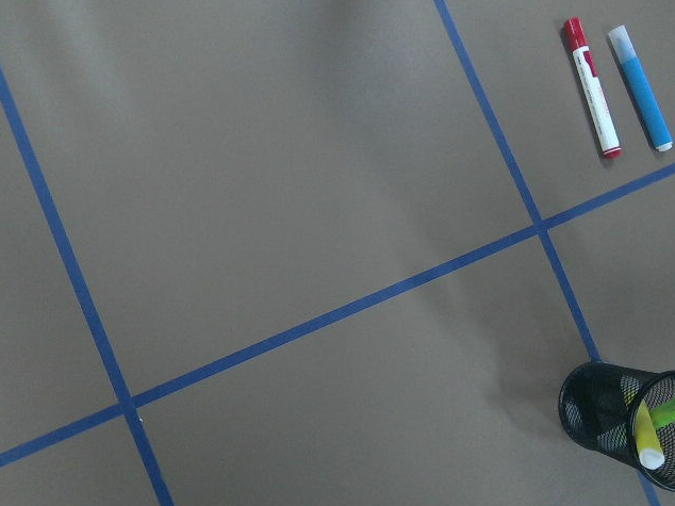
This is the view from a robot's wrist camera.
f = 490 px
i need the depth for the spot at [521, 55]
49.0 centimeters.
how far away is the spot at [148, 212] from the camera in this shot
42.1 centimeters.
How far away does the spot at [392, 357] sit from the point where this was shot?
44.1 centimeters.
From this vantage point, how far off is the spot at [89, 263]?
41.0 centimeters.
What's the spatial distance between the spot at [521, 55] and the spot at [392, 357]?
32.1 centimeters.
Calculate the distance from the spot at [582, 442] to the spot at [245, 129].
41.5 centimeters.
Any idea how far the spot at [148, 212] is from the spot at [89, 263]?
6.3 centimeters.
